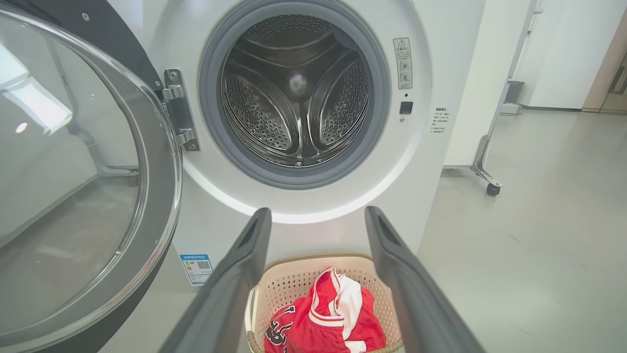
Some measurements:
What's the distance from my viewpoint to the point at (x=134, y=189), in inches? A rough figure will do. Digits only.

12

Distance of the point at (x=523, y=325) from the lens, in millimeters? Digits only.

547

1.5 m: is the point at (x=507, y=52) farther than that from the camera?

no

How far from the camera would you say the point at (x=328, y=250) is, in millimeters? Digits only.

581

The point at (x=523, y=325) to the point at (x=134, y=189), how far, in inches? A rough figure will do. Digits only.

33

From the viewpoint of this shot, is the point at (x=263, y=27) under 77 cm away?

yes

